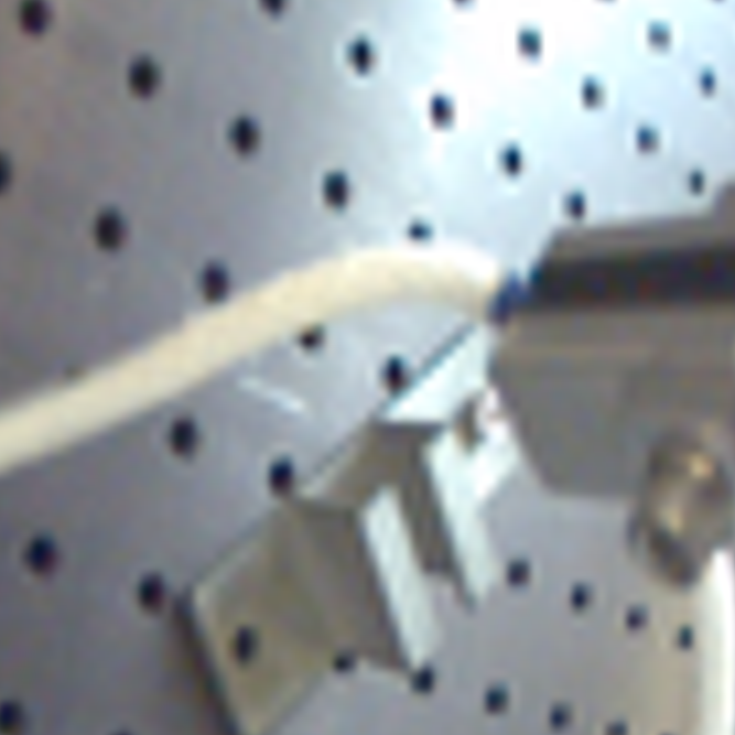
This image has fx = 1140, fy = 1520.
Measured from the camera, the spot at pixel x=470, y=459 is 27.0 centimetres away.
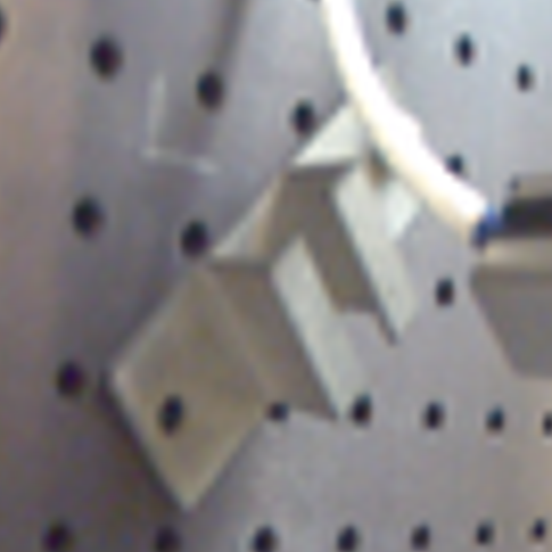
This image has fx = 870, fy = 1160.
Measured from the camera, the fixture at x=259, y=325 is 17.8 centimetres away.
